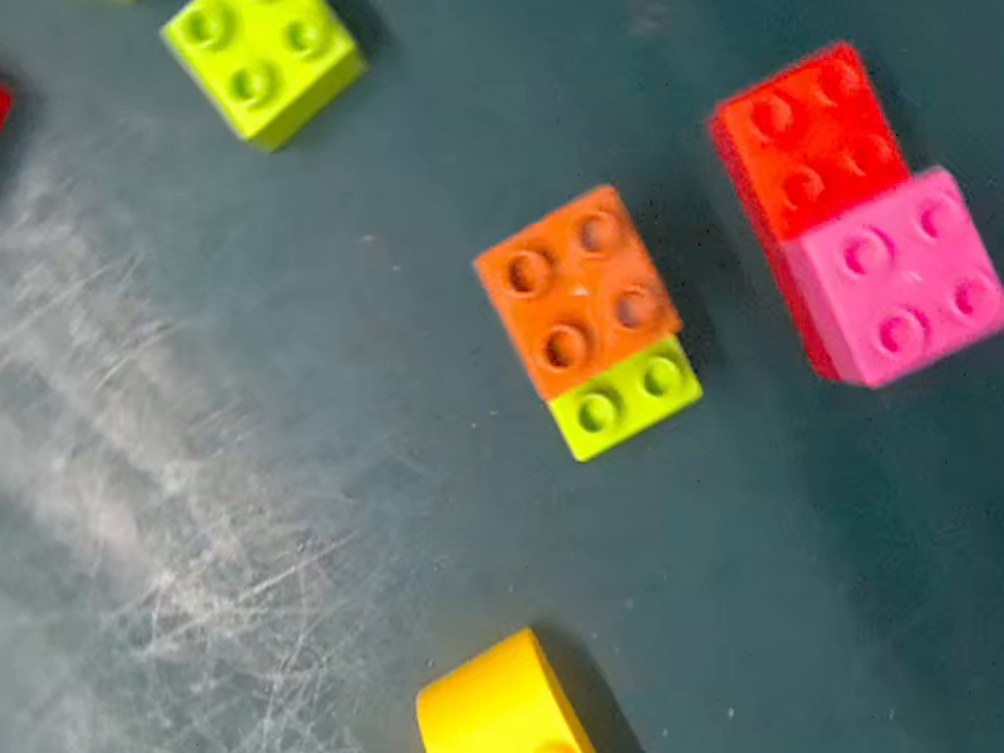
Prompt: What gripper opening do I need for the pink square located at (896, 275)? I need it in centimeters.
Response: About 3.6 centimeters.

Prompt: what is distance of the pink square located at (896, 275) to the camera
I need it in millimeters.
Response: About 202 millimeters.

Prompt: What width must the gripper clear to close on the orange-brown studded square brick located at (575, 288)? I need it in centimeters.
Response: About 3.4 centimeters.

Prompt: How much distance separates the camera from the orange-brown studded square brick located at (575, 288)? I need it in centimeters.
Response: About 21.6 centimeters.

